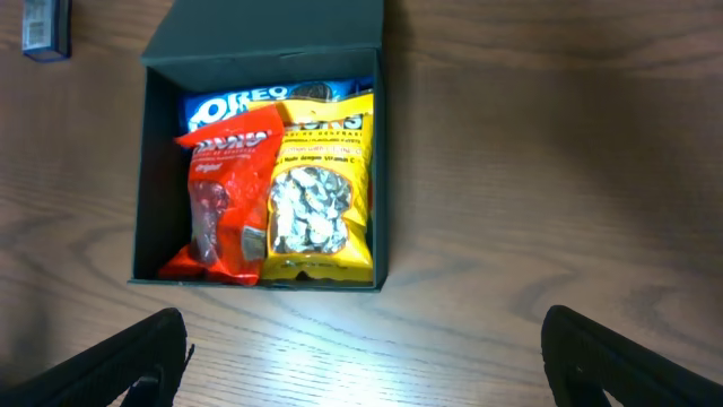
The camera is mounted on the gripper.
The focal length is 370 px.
What is the distance that the fingertips are from the lid? Reply in plain English. Answer: The lid is 301 millimeters away.
Distance and direction, both horizontal and vertical, from the gripper's aim to the blue packet @ (209, 107)? Reply in plain English. Answer: 136 millimeters left and 11 millimeters up, roughly.
left or right of the gripper, the yellow packet @ (320, 176)? Reply in plain English. Answer: The yellow packet @ (320, 176)? left.
If the gripper moves 400 millimeters in the direction it points, is it still short of the yellow packet @ (320, 176), or not? Answer: No.
Approach-axis distance from fingertips to the blue packet @ (209, 107), please. Reply in plain English. Answer: The blue packet @ (209, 107) is 263 millimeters ahead.
